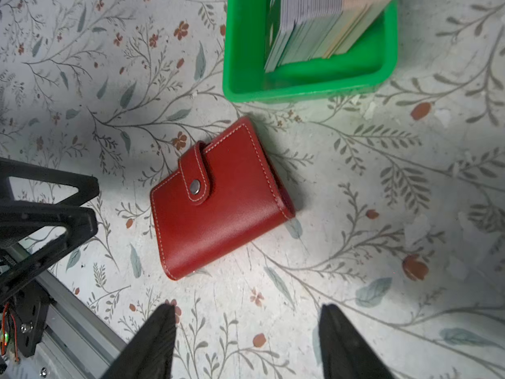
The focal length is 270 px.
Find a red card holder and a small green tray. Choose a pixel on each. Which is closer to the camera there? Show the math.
Red card holder: at (223, 201), depth ≈ 18.6 cm
Small green tray: at (317, 85), depth ≈ 14.0 cm
Comparison: 14.0 < 18.6
Closer: small green tray
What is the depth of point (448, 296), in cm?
13.8
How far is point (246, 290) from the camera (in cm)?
19.3
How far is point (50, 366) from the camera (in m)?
0.296
